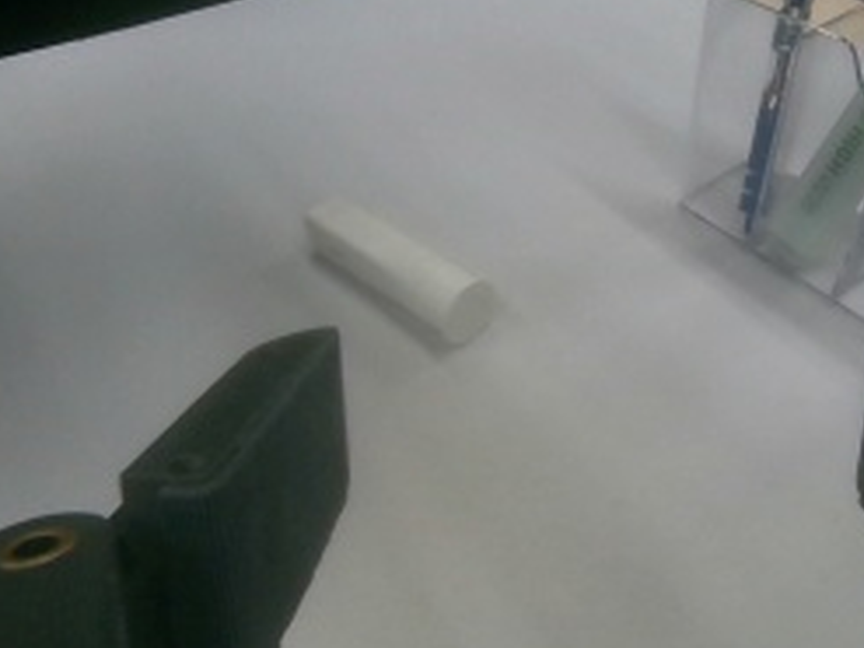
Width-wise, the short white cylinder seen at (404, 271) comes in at 0.02 m.
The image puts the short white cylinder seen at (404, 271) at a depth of 0.29 m.
